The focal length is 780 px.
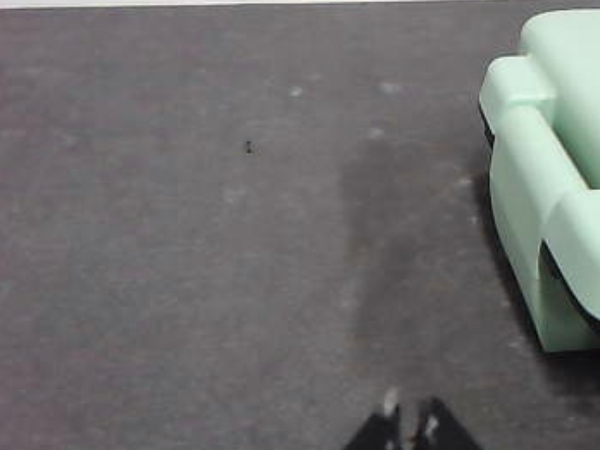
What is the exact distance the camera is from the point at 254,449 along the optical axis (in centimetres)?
26.9

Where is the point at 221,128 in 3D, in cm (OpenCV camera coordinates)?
(-4.6, -5.8, 48.3)

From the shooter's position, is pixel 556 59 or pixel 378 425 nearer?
pixel 378 425

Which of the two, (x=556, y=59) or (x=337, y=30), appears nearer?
(x=556, y=59)

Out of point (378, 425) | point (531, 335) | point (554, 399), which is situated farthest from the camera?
point (531, 335)

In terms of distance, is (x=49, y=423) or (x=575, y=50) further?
(x=575, y=50)

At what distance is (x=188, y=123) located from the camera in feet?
1.615

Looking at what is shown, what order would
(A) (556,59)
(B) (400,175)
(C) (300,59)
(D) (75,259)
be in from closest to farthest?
1. (A) (556,59)
2. (D) (75,259)
3. (B) (400,175)
4. (C) (300,59)

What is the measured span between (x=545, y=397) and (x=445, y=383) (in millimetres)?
37

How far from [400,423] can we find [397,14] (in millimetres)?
460

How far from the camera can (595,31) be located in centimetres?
34.8

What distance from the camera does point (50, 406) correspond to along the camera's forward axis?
294 mm

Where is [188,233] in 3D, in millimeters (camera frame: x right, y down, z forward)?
(-52, 4, 386)

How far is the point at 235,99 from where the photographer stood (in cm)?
52.1

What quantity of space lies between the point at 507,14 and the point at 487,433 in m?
0.468

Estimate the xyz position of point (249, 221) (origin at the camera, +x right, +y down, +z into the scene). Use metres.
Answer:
(-0.025, -0.002, 0.392)

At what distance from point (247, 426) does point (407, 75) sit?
1.087 ft

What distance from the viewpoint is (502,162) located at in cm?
31.5

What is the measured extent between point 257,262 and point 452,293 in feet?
0.295

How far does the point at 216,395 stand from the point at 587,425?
5.25 inches

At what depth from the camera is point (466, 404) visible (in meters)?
0.277

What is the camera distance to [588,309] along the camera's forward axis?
22.5cm

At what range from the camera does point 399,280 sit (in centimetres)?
34.4
